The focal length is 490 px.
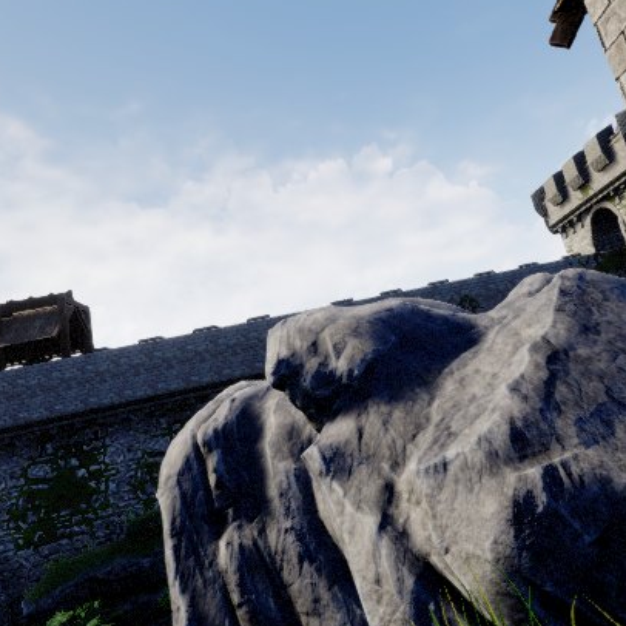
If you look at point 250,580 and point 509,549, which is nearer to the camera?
point 509,549

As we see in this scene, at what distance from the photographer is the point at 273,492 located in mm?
4593

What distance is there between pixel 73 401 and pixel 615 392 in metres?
24.7

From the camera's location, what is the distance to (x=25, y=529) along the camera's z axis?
2334 centimetres

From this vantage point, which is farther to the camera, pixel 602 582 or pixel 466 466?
pixel 466 466

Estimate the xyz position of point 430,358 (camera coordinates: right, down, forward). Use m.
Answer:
(0.97, 0.36, 3.95)

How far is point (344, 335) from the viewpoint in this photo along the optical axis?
408 cm

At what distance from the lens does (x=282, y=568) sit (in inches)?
167

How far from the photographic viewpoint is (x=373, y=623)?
2.65m

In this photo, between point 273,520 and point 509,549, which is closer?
point 509,549

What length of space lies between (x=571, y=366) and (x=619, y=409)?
0.43 m

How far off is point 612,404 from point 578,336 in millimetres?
754

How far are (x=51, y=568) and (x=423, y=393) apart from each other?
20721 mm

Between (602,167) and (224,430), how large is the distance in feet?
95.1

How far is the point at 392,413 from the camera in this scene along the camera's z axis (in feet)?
11.1

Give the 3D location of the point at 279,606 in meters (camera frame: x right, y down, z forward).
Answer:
(-0.23, 2.29, 4.10)

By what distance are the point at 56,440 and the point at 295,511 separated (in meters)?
22.9

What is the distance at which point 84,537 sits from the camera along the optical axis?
76.4ft

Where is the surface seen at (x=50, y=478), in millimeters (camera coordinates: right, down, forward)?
(-11536, 7261, 23723)

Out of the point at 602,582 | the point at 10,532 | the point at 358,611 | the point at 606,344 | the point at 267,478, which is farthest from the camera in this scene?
the point at 10,532

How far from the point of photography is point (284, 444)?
16.1ft

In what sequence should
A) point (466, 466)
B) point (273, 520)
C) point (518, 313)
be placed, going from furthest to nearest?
1. point (273, 520)
2. point (518, 313)
3. point (466, 466)

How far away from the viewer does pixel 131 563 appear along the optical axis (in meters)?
17.6
